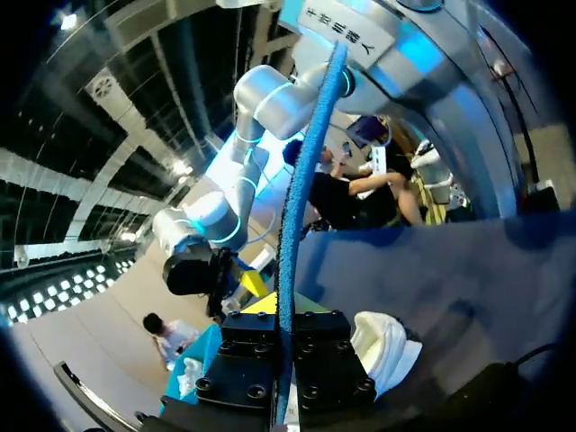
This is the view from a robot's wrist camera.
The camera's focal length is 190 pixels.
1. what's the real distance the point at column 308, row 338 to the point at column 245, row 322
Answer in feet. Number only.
0.1
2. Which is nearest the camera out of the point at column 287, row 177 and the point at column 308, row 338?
point at column 308, row 338
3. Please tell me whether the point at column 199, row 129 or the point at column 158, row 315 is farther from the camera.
point at column 199, row 129
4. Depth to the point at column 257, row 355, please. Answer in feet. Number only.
0.2
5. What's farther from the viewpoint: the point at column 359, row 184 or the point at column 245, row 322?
point at column 359, row 184
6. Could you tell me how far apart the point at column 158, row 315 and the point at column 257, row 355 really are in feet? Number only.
9.0
